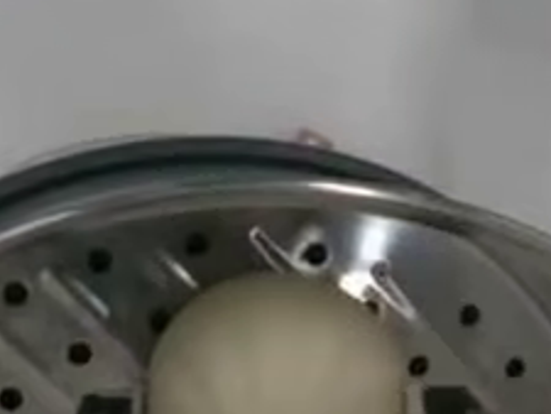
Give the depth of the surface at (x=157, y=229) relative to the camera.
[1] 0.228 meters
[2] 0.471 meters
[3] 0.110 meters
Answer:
[1] 0.228 meters
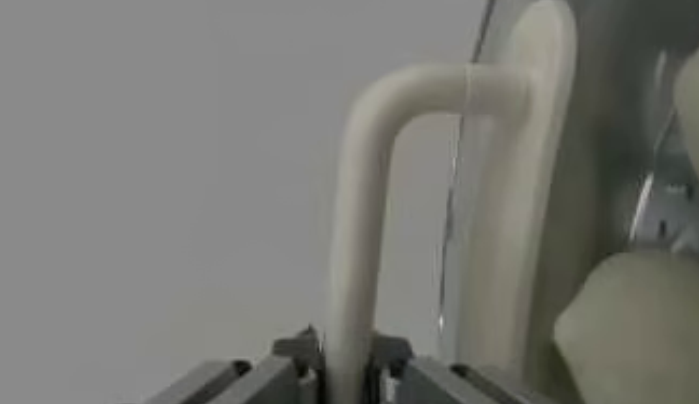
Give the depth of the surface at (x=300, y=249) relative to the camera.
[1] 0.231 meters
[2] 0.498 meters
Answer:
[2] 0.498 meters
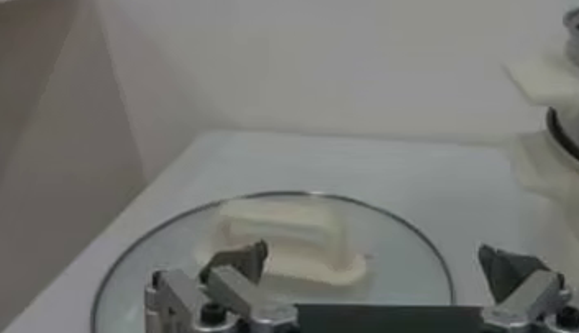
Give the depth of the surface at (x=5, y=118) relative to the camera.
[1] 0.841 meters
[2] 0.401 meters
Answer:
[1] 0.841 meters
